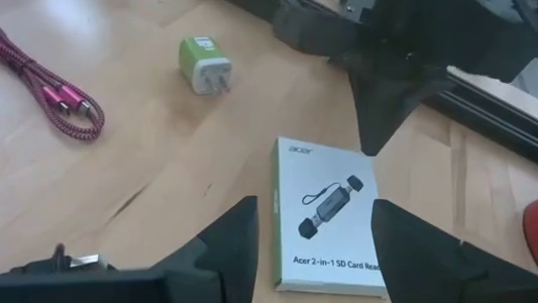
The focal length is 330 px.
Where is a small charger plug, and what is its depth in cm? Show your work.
Location: (204, 62)
Endpoints: (205, 36), (205, 94)
Size in the image = 94 − 36 = 58 px
Real size ≈ 4.9 cm
Distance = focal length × real size ÷ size in the image = 330 × 4.9 ÷ 58 = 27.9 cm
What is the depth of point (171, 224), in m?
0.207
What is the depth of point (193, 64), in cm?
27.1
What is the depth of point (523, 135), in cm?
42.0
